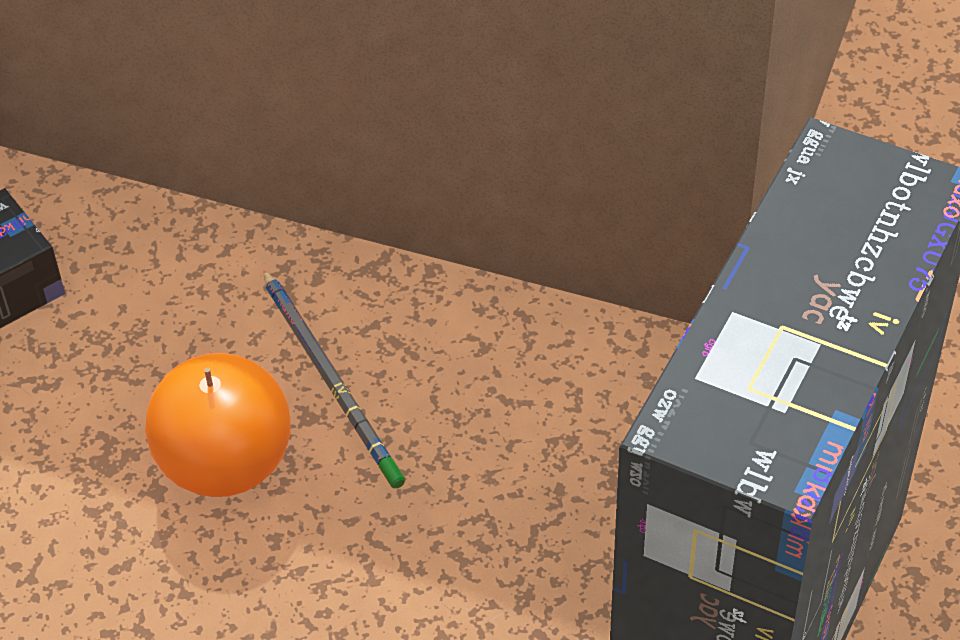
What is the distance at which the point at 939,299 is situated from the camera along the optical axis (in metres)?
0.741

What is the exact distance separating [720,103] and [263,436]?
0.236 meters

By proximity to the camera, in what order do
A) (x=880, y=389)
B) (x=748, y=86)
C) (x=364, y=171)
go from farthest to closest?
1. (x=364, y=171)
2. (x=748, y=86)
3. (x=880, y=389)

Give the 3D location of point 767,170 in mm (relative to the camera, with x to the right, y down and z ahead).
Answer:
(126, -66, 918)

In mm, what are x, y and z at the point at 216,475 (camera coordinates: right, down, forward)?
(-111, 65, 880)

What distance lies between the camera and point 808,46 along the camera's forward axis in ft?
3.111

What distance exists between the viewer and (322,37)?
2.980 ft

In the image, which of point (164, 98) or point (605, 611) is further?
point (164, 98)

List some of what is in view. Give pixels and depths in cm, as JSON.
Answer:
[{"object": "pencil", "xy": [335, 383], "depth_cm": 94.4}]

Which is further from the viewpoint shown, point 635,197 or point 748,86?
point 635,197

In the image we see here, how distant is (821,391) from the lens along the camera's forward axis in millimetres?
672

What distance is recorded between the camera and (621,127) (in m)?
0.886

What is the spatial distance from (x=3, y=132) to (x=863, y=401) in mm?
532

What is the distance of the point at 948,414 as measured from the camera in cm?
93.3

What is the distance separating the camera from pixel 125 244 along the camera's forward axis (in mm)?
1008

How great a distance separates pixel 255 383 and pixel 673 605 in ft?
0.807

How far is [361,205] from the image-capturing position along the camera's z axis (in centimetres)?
98.7

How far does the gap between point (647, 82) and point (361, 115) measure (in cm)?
14.5
